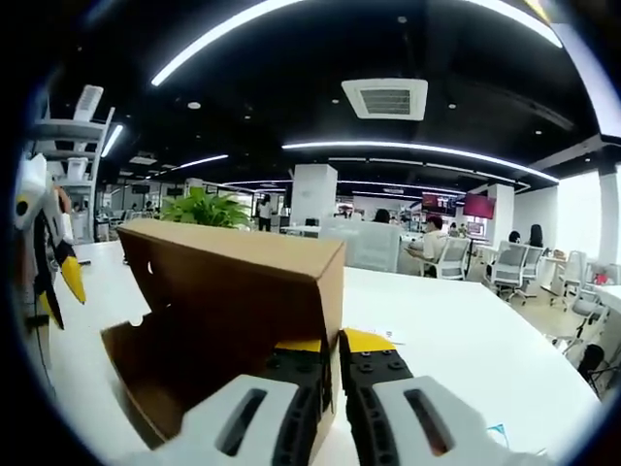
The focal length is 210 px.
(1) How far away does point [341, 224] sit from the point where this was shot in m? Round it.
Solution: 1.2
(2) which one closer to camera, point [455, 207] or point [473, 292]?
Solution: point [473, 292]
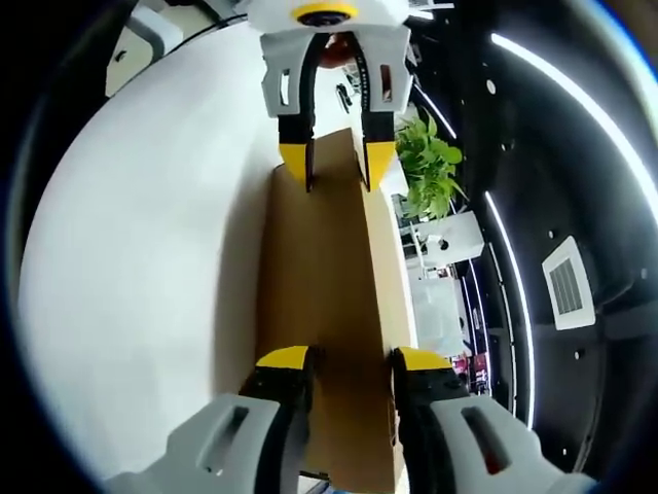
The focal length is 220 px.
(3) How far away does point [426, 80] sit from the point where this was shot in m? Round it.
Solution: 3.9
(4) which one closer to camera, point [252, 289] or point [513, 220]?
Solution: point [252, 289]
